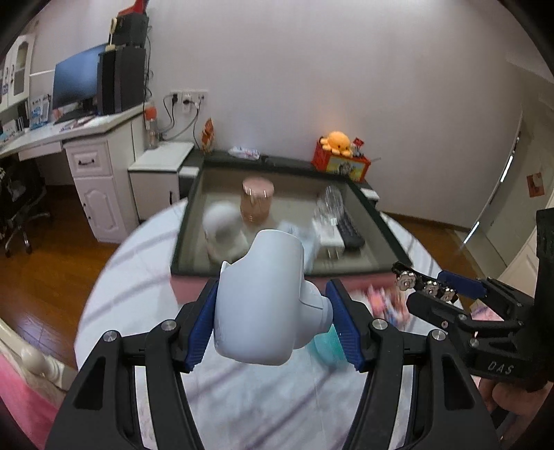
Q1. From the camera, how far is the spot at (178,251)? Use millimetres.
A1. roughly 194 mm

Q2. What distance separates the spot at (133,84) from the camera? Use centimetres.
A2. roughly 77.4 cm

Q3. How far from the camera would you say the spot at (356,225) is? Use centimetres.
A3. roughly 36.0 cm

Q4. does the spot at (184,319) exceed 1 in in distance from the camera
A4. yes

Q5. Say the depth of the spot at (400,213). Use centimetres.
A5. roughly 182.6 cm

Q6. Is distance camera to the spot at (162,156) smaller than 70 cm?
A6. no

